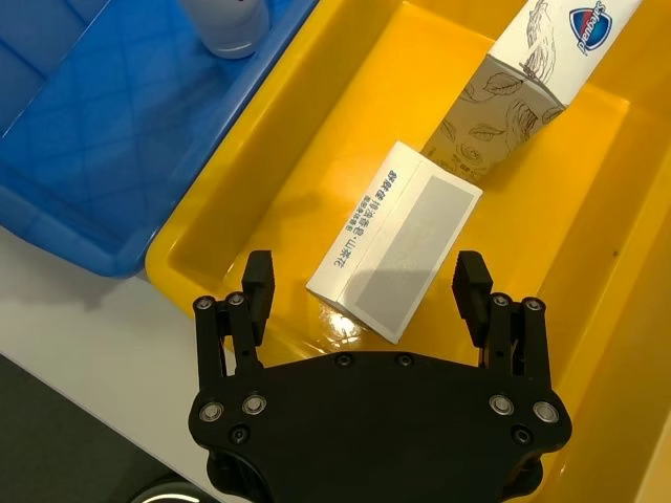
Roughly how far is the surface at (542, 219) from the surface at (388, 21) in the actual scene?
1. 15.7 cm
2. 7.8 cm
1. 15.7 cm

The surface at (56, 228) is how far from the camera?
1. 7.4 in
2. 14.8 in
1. 7.4 in

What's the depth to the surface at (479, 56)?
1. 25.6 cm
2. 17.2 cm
1. 25.6 cm

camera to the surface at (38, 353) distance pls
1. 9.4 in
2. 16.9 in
1. 9.4 in

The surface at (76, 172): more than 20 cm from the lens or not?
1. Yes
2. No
1. Yes

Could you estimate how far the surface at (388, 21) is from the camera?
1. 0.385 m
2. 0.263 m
2. 0.263 m

